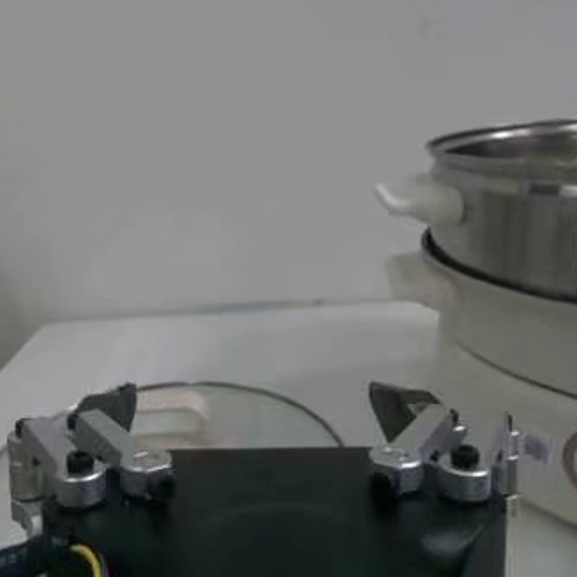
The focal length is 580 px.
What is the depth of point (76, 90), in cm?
68.6
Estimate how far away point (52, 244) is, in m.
0.74
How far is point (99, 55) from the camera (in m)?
0.67
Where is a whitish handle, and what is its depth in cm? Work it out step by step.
Position in the image: (424, 198)
Endpoints: (380, 201), (463, 201)
Size in pixels = 463 − 380 = 83 px
Actual size ≈ 5.1 cm
Depth = focal length × actual size ÷ size in pixels = 580 × 5.1 ÷ 83 = 35.6 cm
